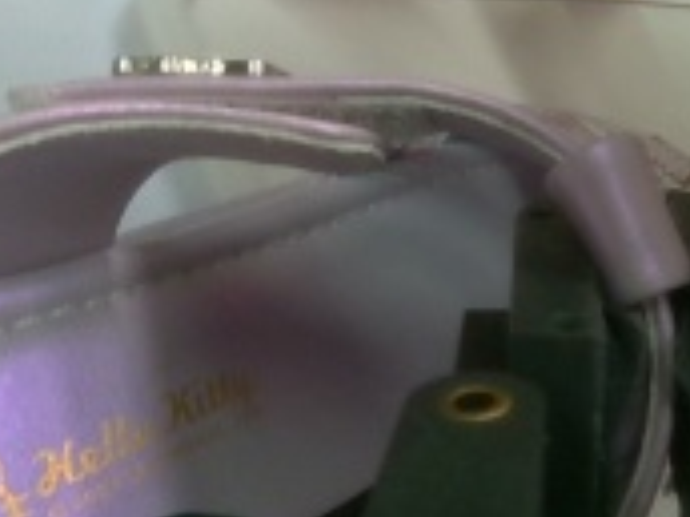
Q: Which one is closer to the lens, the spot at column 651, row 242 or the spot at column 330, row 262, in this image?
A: The spot at column 651, row 242.
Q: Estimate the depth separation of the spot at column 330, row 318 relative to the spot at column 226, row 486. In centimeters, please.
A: 2.9 centimeters.
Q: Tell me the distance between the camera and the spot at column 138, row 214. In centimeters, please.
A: 17.4 centimeters.
